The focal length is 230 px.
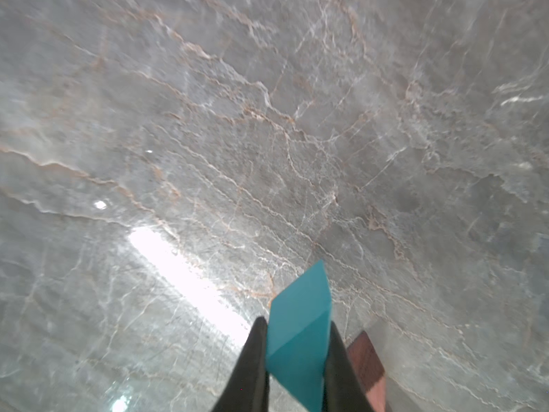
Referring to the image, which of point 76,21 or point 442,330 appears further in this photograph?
point 442,330

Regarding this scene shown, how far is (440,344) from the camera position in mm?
144

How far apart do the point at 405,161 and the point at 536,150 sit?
80 mm

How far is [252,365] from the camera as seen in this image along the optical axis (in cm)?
7.2

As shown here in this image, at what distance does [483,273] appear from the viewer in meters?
0.14

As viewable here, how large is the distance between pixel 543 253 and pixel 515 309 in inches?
1.46

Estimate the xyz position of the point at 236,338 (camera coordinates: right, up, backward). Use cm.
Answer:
(-2.2, -7.2, -14.1)

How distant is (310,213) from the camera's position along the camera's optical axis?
0.422 ft

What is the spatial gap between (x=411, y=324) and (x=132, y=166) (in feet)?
0.59

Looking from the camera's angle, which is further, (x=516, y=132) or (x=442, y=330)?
(x=442, y=330)

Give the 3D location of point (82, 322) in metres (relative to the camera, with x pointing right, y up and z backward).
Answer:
(-0.103, -0.059, -0.138)

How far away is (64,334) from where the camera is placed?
5.48 inches

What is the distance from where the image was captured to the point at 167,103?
0.388 feet

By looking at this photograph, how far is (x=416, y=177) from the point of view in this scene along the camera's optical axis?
12.6 cm

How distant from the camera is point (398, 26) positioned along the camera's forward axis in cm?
11.2
